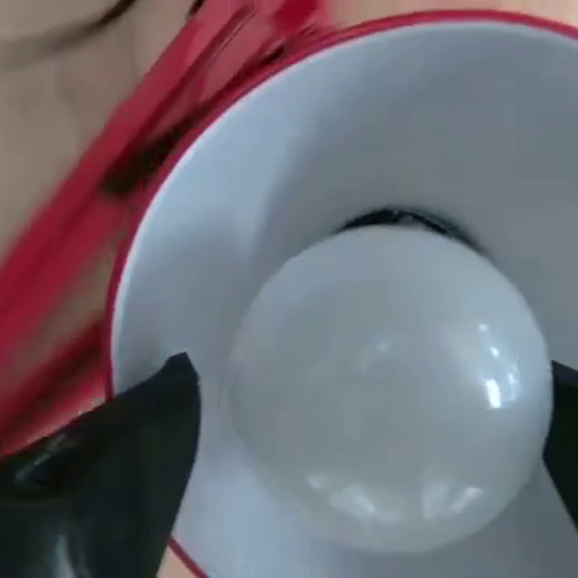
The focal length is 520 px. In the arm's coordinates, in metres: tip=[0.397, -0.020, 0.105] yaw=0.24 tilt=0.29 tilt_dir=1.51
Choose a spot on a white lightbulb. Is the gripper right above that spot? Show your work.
White lightbulb: at (390, 386)
Where the gripper would land: (367, 380)
Offset right in the image ~ -0.001 m
Offset up in the image ~ 0.005 m
Image right, in the arm's axes = (cos(yaw), sin(yaw)) = (cos(0.24), sin(0.24)) = (0.971, 0.238)
Image up, in the arm's axes = (-sin(yaw), cos(yaw)) = (-0.238, 0.971)
Move = offset right * image right + offset up * image up = -0.001 * (0.971, 0.238) + 0.005 * (-0.238, 0.971) = (-0.002, 0.005) m
Goal = tip + move = (0.397, -0.020) + (-0.002, 0.005) = (0.395, -0.015) m
Length of the move = sqrt((-0.002)**2 + 0.005**2) = 0.005 m
Lined up (within 0.02 m)? 0.005 < 0.02, so yes
